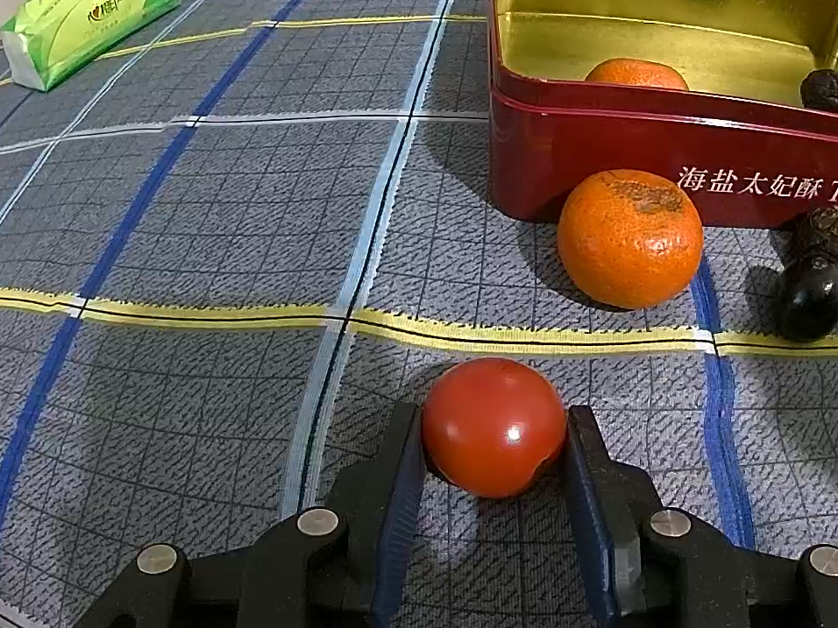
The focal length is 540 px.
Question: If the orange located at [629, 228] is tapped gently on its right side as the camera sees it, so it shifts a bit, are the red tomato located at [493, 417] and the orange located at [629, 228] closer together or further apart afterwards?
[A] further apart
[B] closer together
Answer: B

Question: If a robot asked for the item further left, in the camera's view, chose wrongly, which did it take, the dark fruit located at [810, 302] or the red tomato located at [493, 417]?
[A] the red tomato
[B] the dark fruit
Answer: B

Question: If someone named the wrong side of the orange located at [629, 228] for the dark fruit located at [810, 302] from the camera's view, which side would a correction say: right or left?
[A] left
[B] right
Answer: B

